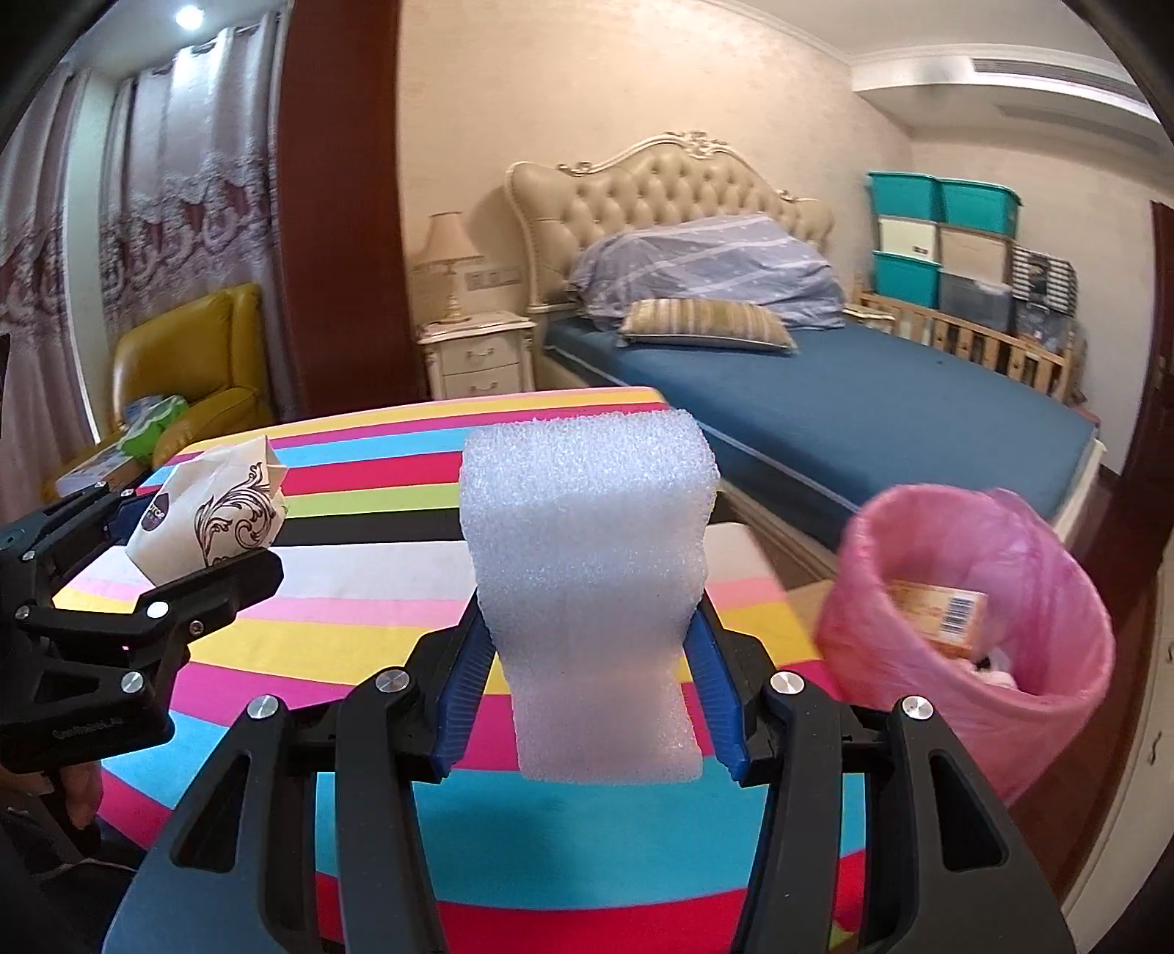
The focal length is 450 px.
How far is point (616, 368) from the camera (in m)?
1.35
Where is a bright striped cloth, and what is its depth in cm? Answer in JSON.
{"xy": [366, 470], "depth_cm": 40.9}
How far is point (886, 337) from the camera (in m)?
1.70
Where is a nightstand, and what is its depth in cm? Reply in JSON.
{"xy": [476, 359], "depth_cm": 168.0}
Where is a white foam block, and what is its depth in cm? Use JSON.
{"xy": [587, 558], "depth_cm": 9.4}
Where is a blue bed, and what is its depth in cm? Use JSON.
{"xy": [844, 396], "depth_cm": 92.5}
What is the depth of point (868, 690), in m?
0.19
